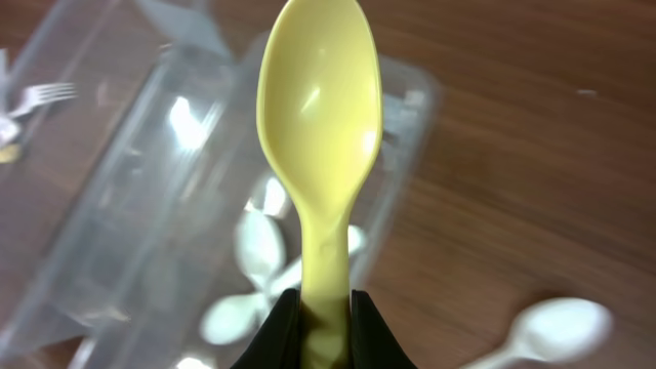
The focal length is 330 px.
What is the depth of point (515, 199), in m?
0.276
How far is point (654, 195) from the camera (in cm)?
26.0
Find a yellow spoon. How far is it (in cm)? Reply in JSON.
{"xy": [320, 106], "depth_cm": 8.9}
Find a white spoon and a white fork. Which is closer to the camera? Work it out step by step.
White spoon: at (561, 328), depth ≈ 24.6 cm
White fork: at (39, 95), depth ≈ 37.3 cm
Comparison: 24.6 < 37.3
Closer to the camera: white spoon
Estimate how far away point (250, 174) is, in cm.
31.8
